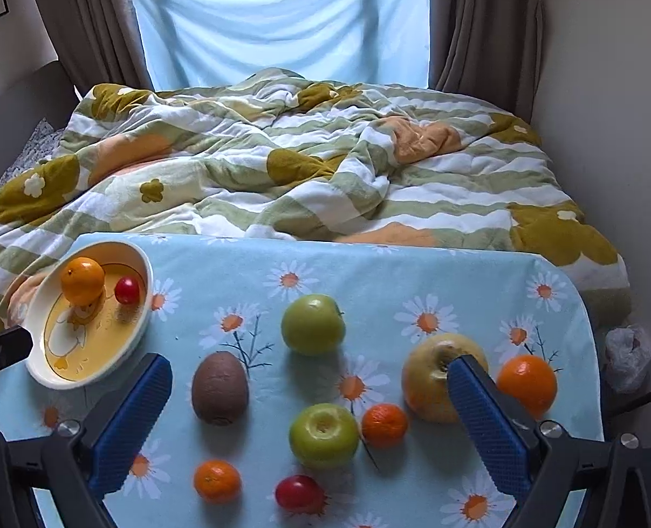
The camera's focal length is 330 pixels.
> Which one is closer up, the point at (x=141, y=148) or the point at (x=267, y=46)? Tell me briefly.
The point at (x=141, y=148) is nearer the lens.
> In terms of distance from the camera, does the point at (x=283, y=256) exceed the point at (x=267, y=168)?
No.
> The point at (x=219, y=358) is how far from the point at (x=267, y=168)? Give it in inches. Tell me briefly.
Around 22.2 inches, point to point.
